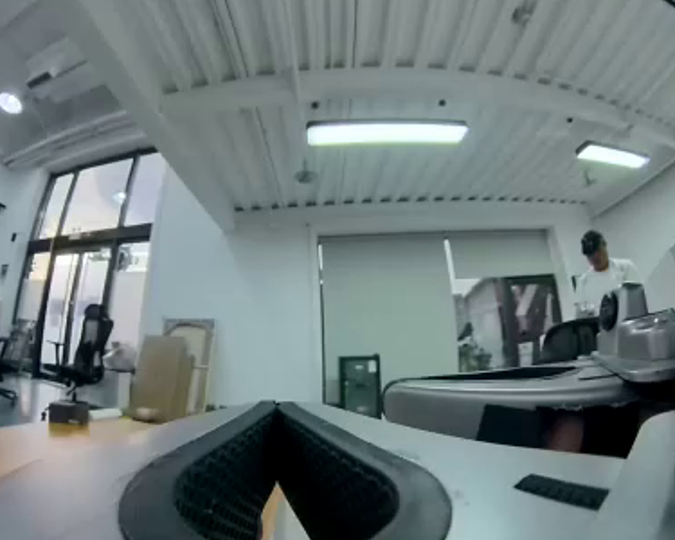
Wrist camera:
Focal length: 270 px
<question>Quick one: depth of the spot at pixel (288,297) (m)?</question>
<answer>3.23</answer>
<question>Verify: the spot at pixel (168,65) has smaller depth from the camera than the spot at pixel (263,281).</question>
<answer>yes</answer>
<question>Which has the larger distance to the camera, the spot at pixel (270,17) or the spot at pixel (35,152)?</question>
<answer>spot at pixel (35,152)</answer>
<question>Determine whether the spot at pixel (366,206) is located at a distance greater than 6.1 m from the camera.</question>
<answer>no</answer>
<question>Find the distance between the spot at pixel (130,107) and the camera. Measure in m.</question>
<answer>1.31</answer>
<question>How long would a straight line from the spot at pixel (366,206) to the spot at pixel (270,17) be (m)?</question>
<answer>2.52</answer>
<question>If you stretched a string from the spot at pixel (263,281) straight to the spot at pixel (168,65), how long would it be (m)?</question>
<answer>2.46</answer>
